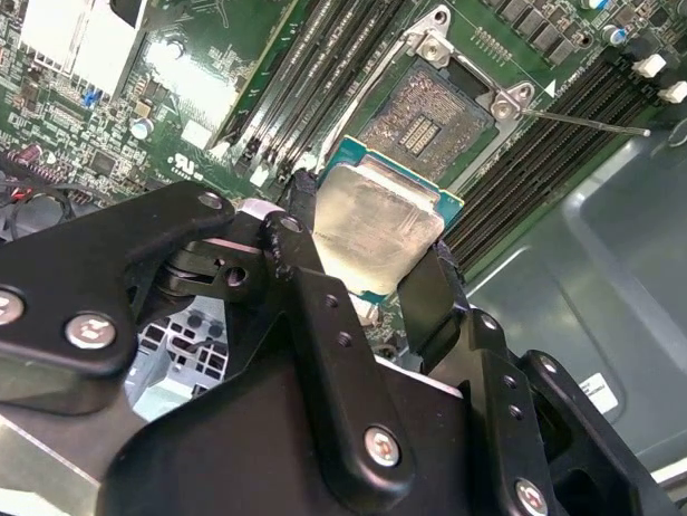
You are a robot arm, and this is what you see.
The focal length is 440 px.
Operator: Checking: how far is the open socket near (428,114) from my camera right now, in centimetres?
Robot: It's 22.1 centimetres away.
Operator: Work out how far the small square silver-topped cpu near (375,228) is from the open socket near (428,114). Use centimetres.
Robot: The distance is about 10.4 centimetres.
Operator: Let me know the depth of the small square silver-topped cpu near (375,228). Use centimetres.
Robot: 14.3 centimetres.
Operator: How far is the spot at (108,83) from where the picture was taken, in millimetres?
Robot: I'd estimate 210 millimetres.
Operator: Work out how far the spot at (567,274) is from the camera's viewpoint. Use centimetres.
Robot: Looks like 22.5 centimetres.
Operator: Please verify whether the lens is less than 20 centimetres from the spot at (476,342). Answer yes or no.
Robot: Yes
